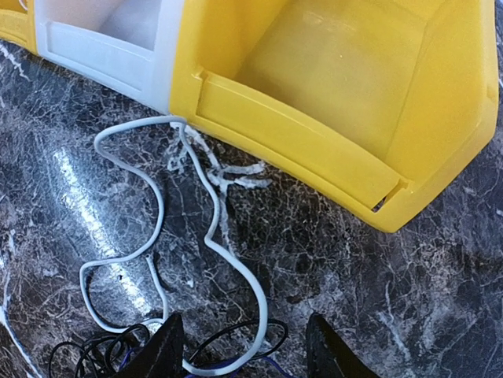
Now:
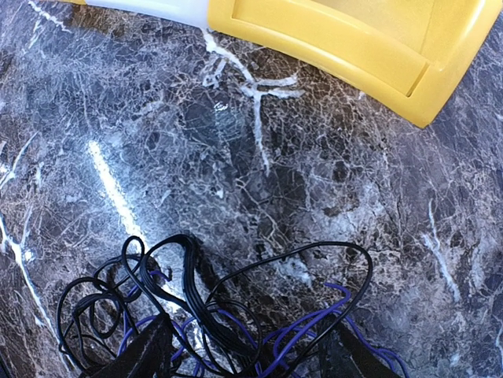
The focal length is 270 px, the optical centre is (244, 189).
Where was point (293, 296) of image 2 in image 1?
[260, 366]
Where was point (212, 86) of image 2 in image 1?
[177, 171]
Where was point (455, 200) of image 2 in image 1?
[412, 279]
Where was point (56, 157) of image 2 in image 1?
[26, 228]
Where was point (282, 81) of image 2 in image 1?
[249, 168]
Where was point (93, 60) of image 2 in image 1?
[53, 121]
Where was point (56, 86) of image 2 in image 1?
[17, 145]
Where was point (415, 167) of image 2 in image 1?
[376, 254]
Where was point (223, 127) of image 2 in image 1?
[190, 219]
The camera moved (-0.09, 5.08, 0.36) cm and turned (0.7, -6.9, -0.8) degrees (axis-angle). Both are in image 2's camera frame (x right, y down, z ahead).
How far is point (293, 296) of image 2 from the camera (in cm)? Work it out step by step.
In image 1: (260, 366)
Lens distortion: too large to triangulate
Depth: about 12.6 cm
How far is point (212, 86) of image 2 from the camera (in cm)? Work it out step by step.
In image 1: (177, 171)
Lens distortion: too large to triangulate
Depth: about 14.8 cm
